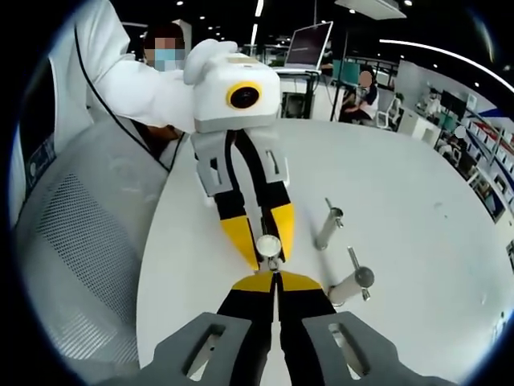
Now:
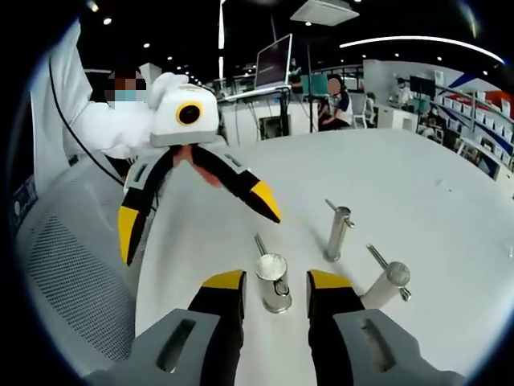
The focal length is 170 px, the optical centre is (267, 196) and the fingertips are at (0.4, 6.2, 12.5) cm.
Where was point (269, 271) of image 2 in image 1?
[266, 248]
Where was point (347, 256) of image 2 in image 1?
[331, 250]
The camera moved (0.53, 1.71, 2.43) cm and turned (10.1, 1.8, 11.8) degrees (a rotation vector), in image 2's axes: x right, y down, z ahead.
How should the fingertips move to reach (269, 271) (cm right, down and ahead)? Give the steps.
Match in image 1: (266, 248)
Lens distortion: too large to triangulate
Estimated depth ≈ 9.0 cm
Right of the camera ≈ 0.1 cm
Down from the camera ≈ 4.3 cm
From the fingertips = (right, down, depth) − fingertips = (0.1, 4.3, 9.0) − (0.4, 6.2, 12.5) = (-0.3, -1.9, -3.5) cm
Between the fingers? no
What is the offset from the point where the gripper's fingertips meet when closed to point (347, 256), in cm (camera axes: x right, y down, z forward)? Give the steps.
Match in image 1: (331, 250)
Lens distortion: too large to triangulate
Estimated depth ≈ 15.8 cm
Right of the camera ≈ 8.4 cm
Down from the camera ≈ 6.4 cm
From the fingertips = (right, down, depth) − fingertips = (8.4, 6.4, 15.8) − (0.4, 6.2, 12.5) = (8.0, 0.2, 3.3) cm
Between the fingers? no
